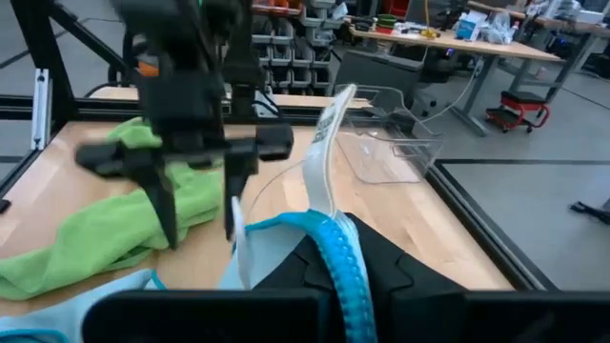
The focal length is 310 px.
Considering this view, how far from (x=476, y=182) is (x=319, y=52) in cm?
153.2

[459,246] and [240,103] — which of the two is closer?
[459,246]

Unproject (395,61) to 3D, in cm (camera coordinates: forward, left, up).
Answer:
(207.2, -59.6, 75.2)

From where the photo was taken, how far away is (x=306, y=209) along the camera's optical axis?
1.703ft

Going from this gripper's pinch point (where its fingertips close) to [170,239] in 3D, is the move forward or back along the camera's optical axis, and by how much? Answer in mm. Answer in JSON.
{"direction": "forward", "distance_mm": 150}

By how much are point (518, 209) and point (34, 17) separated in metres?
2.49

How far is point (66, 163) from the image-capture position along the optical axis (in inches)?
20.68

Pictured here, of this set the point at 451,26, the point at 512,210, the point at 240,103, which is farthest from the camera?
the point at 451,26

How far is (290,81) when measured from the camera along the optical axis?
242.2cm

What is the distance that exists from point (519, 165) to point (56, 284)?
3.05 m

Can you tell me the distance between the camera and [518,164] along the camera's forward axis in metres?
2.57

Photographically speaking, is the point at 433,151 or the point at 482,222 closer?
the point at 482,222

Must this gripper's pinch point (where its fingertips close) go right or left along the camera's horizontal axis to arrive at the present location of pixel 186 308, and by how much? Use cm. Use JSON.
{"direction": "left", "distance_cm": 2.4}

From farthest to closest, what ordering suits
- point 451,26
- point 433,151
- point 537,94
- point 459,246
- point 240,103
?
1. point 537,94
2. point 451,26
3. point 240,103
4. point 433,151
5. point 459,246

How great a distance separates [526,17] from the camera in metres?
2.99

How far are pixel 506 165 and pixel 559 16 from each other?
1.72 m

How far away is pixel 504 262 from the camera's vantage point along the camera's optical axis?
0.46m

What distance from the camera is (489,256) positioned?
1.590 ft

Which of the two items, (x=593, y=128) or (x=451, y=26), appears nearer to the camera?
(x=451, y=26)

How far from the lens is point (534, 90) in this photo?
348.6 centimetres

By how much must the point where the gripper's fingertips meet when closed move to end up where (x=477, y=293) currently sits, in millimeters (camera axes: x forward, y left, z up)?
(-74, -9, 5)

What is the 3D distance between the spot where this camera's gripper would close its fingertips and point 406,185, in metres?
0.54

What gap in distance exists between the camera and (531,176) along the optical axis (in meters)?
2.44

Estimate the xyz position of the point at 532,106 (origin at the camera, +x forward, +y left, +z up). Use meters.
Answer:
(2.975, -2.197, 0.650)

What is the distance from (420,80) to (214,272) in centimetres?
286.5

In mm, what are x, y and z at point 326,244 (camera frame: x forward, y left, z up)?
(78, -5, -18)

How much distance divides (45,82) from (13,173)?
183 millimetres
